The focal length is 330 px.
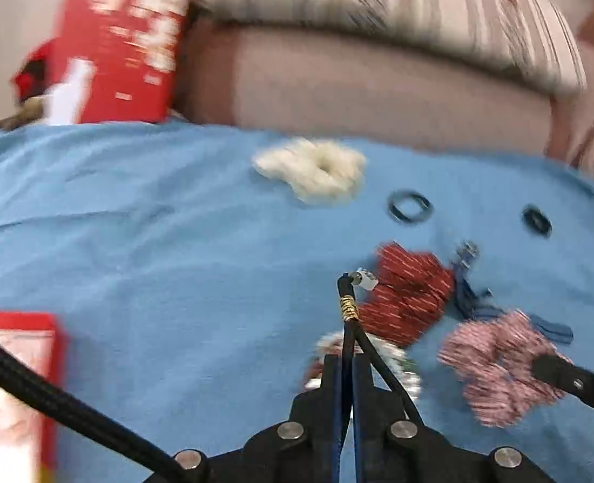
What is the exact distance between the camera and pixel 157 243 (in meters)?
0.290

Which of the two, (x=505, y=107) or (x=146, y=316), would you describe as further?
(x=505, y=107)

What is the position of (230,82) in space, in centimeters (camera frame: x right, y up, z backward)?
(-11.1, 24.9, -47.2)

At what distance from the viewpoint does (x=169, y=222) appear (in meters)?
0.313

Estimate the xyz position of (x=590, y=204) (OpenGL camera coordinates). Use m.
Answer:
(0.571, 0.095, -0.463)

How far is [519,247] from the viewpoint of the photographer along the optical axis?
0.341 metres

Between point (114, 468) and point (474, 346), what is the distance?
0.254 meters

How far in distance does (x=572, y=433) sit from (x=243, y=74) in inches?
23.81

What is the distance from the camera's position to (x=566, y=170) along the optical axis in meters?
0.504

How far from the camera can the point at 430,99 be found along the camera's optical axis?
493 millimetres

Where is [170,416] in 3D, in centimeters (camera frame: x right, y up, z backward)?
(-8.6, -10.8, -18.2)

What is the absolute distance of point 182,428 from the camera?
17.8 centimetres

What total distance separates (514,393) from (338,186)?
270 millimetres

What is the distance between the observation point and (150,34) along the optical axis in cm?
38.1

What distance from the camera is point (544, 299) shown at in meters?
0.284

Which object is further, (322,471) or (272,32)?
(272,32)

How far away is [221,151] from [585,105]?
767 mm

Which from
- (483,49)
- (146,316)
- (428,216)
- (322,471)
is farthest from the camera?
(483,49)

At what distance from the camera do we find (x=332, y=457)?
6.7 centimetres

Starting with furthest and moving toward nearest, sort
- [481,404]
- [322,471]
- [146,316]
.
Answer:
[146,316]
[481,404]
[322,471]

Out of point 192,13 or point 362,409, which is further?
point 192,13

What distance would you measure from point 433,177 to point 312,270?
0.888 feet

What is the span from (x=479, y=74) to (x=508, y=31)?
10.5 centimetres
